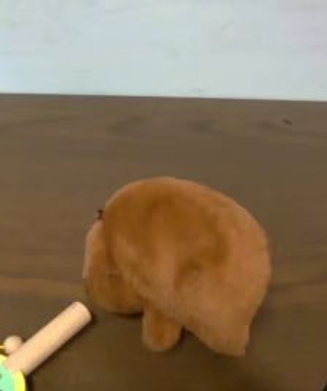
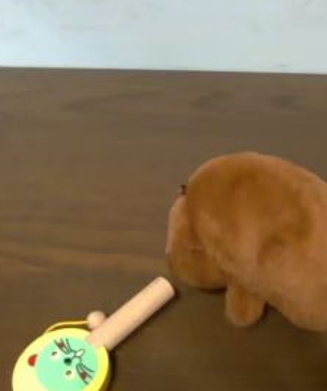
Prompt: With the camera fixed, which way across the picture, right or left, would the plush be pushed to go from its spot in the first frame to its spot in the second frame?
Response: right

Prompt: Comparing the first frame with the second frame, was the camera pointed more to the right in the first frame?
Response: yes

